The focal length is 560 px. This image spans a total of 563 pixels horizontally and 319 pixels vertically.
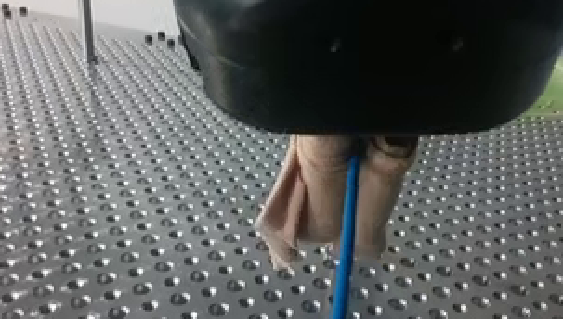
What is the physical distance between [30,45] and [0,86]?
14.4 centimetres

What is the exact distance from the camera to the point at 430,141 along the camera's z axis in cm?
50.7

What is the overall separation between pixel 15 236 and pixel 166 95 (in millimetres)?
256

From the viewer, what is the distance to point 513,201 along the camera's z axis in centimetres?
41.3

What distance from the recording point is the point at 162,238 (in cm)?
32.8

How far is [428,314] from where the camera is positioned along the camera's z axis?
0.290 metres

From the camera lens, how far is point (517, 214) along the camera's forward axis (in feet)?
1.297

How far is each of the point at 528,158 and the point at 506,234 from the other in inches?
5.94

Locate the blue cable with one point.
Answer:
[340, 301]

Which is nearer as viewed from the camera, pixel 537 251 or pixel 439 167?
pixel 537 251

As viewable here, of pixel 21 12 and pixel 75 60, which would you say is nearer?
pixel 75 60

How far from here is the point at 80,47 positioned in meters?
0.673

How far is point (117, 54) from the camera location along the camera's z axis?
0.659 meters

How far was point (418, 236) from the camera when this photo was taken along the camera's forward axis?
1.165 feet

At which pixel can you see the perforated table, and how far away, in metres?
(52, 227), 0.330 metres

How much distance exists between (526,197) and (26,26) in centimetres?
62.4

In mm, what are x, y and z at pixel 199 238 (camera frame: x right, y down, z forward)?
(-48, 46, 331)

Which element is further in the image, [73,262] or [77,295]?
[73,262]

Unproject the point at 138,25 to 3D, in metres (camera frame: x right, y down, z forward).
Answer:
(-0.309, -0.291, 1.266)
